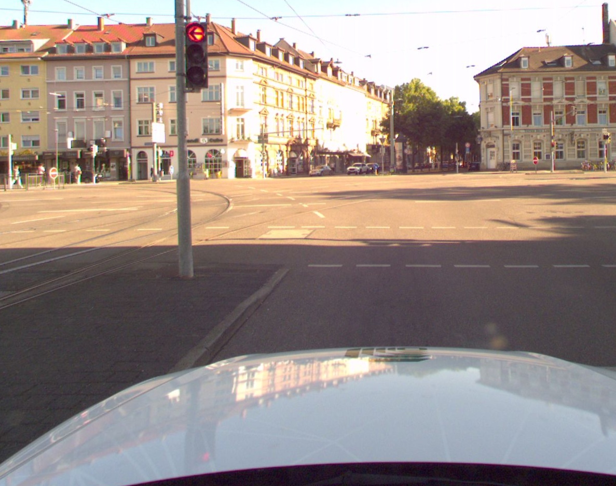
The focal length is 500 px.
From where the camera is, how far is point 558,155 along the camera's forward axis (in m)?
53.4

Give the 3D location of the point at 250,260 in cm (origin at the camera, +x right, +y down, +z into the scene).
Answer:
(-78, 22, 770)

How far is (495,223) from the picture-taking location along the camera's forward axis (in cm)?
1083

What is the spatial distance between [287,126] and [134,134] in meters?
18.9

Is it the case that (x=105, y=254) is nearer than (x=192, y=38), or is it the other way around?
(x=192, y=38)

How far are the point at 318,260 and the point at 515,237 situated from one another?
13.0 feet

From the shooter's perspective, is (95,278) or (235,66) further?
(235,66)

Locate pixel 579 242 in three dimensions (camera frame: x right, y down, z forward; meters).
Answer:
(4.76, 0.03, 8.34)

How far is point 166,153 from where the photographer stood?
60293 millimetres

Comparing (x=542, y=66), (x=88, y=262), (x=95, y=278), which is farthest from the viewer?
(x=542, y=66)

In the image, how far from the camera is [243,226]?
1142 centimetres

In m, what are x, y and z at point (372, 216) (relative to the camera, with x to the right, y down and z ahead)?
(1.69, -0.67, 12.66)

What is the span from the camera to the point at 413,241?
8.87m

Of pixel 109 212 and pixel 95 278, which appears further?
pixel 109 212

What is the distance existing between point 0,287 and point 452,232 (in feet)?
23.5

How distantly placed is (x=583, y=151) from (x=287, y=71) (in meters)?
39.6

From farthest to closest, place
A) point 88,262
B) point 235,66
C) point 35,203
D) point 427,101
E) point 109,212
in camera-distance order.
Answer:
point 427,101, point 235,66, point 35,203, point 109,212, point 88,262

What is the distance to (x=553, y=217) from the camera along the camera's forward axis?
11538mm

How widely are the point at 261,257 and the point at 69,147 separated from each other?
6067cm

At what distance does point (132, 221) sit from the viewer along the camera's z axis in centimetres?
1347

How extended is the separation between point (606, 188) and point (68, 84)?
59.6 m

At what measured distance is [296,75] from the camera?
6925cm

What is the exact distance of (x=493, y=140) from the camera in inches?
2146
